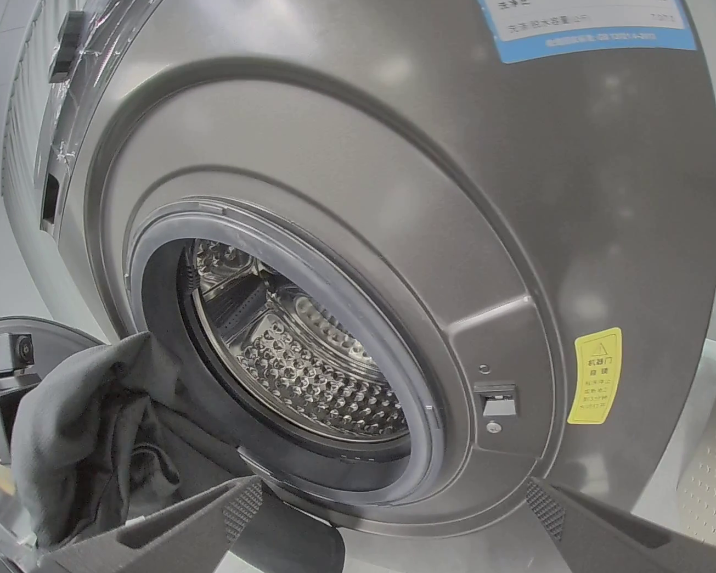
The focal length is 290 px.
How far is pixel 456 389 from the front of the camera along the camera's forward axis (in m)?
0.136

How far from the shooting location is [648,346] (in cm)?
7.7

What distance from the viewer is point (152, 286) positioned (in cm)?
24.0

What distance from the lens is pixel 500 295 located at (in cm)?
10.3

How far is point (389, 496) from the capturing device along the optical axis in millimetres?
217

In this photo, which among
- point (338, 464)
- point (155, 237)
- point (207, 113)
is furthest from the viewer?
point (338, 464)

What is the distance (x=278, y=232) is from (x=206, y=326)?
0.281 meters

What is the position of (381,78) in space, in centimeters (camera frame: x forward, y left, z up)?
(8.6, -0.6, 7.0)

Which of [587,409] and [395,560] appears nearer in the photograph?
[587,409]

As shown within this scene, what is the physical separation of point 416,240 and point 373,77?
0.199 feet

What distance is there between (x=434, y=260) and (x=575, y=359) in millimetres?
72

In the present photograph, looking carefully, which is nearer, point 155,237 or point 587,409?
point 587,409

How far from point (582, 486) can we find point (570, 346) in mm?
117

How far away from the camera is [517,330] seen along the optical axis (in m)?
0.105

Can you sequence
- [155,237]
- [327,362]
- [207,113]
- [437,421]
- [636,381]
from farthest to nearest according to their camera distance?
[327,362], [155,237], [437,421], [207,113], [636,381]

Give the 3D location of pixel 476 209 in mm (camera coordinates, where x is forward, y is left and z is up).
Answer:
(93, -40, 27)

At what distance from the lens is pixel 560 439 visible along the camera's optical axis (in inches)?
4.43

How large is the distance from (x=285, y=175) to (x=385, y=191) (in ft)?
0.155

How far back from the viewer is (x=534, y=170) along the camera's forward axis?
0.078 meters

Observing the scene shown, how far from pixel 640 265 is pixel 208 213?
198mm

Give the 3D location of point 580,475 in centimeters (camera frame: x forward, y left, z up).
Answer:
(11.5, -13.2, -10.9)

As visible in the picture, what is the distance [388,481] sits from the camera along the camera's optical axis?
0.227 m
